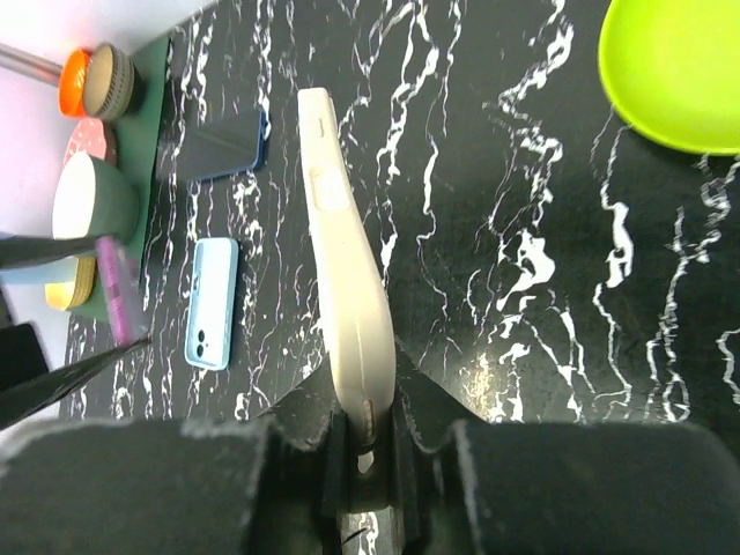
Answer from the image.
Say the depth of the point at 624,197.
Answer:
27.8 cm, roughly.
Need depth of the point at 354,386 from the camera.
Answer:
Roughly 8.4 cm from the viewpoint.
please estimate depth for the point at 94,297
Answer:
75.5 cm, roughly.
Please report the distance between the lens and the point at 460,509.
Answer:
Estimated at 3.9 cm.
Camera distance of the point at 453,238?
Answer:
It's roughly 34.9 cm from the lens.
From the point at 278,219, how far is the point at 354,386?
Answer:
Roughly 41.9 cm.
Straight-line distance, the point at 460,509 to the point at 94,297?
Answer:
~86.1 cm
